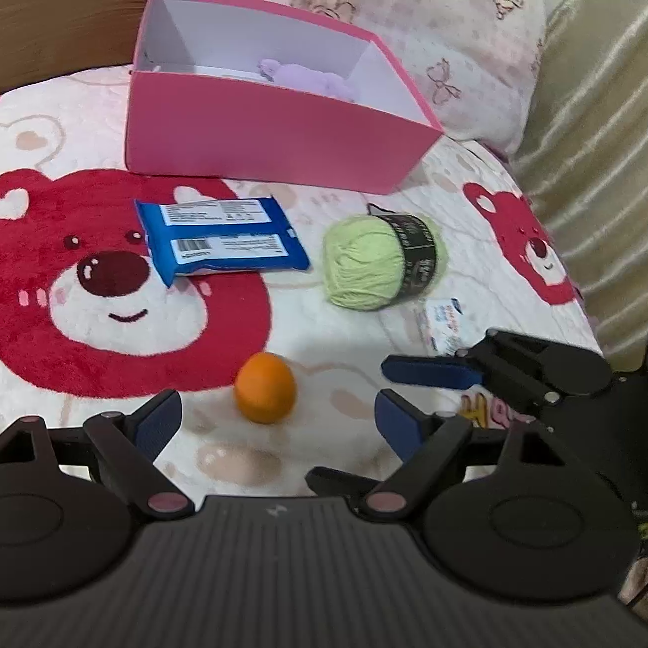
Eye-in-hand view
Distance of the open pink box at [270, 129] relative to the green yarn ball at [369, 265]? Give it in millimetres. 136 mm.
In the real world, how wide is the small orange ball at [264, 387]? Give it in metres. 0.042 m.
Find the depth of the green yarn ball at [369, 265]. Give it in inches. 10.2 in.
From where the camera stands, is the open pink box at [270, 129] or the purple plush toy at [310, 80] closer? The open pink box.
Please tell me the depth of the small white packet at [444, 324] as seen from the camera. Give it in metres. 0.309 m.
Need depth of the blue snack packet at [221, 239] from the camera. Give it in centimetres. 27.6 cm.
